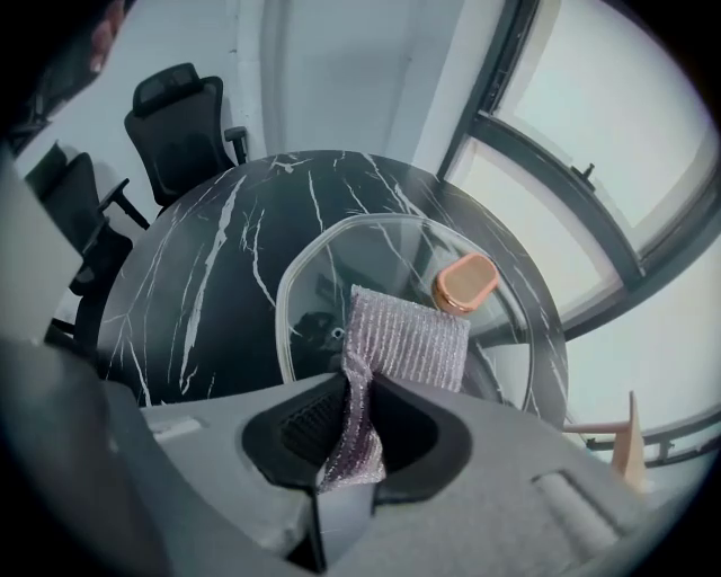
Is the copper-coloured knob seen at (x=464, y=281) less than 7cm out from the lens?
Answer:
nope
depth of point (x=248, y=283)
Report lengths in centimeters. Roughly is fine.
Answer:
Point (x=248, y=283) sits about 16cm away.
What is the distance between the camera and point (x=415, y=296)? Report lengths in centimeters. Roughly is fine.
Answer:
The depth is 18cm.
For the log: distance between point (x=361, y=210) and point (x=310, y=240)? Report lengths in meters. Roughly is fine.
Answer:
Straight line: 0.10m.
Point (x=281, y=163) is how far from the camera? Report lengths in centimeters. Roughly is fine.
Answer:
Point (x=281, y=163) sits about 32cm away.
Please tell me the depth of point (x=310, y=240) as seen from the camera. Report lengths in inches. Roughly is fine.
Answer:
That's 8in.
